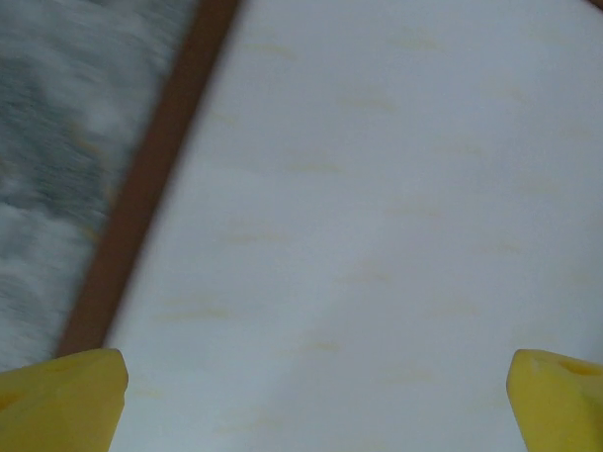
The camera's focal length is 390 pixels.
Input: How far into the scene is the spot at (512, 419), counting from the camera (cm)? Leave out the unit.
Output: 22.6
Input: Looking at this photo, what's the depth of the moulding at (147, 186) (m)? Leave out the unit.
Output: 0.177
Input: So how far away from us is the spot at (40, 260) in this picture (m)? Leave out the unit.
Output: 0.167
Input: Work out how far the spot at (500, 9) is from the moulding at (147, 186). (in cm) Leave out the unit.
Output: 22.0
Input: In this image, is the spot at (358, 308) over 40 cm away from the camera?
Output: No.
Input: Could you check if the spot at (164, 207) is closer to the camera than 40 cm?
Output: Yes.
